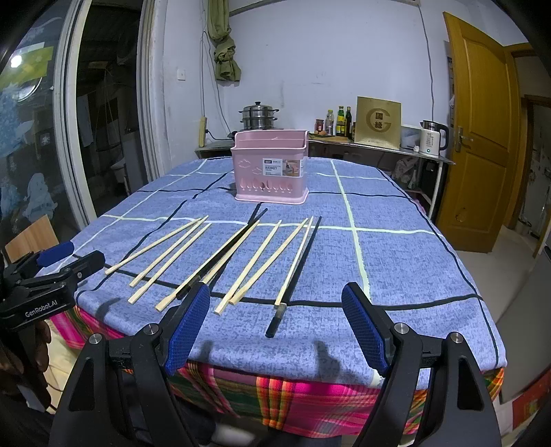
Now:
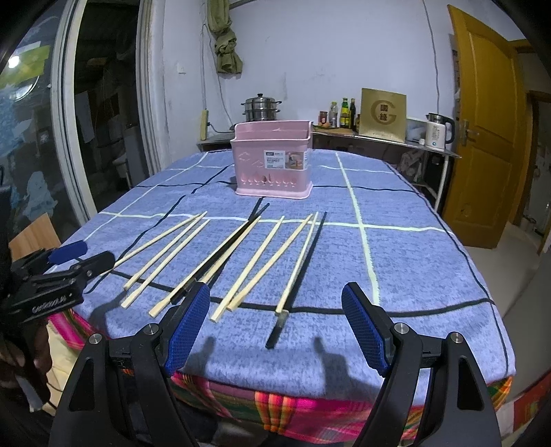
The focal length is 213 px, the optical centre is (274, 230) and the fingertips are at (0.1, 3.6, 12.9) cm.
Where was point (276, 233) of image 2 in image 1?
[273, 236]
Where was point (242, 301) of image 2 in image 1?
[243, 296]
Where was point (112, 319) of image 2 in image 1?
[119, 313]
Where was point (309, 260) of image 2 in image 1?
[305, 260]
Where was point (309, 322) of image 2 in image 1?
[305, 313]
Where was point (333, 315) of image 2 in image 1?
[327, 307]
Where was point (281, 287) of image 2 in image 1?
[279, 283]
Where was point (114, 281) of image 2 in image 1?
[119, 279]
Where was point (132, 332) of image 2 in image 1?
[139, 326]
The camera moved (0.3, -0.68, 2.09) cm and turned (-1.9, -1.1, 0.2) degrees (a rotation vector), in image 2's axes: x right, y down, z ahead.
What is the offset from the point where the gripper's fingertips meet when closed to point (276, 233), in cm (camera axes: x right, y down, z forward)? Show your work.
Same point in image 1: (273, 236)
Lens distortion: small
Without the rotation = (273, 236) rotated by (1.9, 1.1, -0.2) degrees = (277, 229)
Disparity in y = 229 - 233 = -4 px, too small to triangulate
Depth ≈ 28.8 cm
Right of the camera = (x - centre x) × depth / focal length = (276 - 274) × 28.8 / 213 = 0.3 cm
Down from the camera = (y - centre y) × depth / focal length = (233 - 230) × 28.8 / 213 = 0.4 cm
Offset = (right, down, depth) - fingertips = (0.3, 0.4, 28.8) - (0.1, 3.6, 12.9) = (0.2, -3.2, 15.9) cm
Is that point where the fingertips would close? no
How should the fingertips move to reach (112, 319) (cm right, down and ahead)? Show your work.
Same point in image 1: (119, 313)
Lens distortion: too large to triangulate
Depth ≈ 15.2 cm
Right of the camera ≈ -16.3 cm
Down from the camera ≈ 9.0 cm
Offset = (right, down, depth) - fingertips = (-16.3, 9.0, 15.2) - (0.1, 3.6, 12.9) = (-16.4, 5.4, 2.3) cm
Is that point where the fingertips would close? no
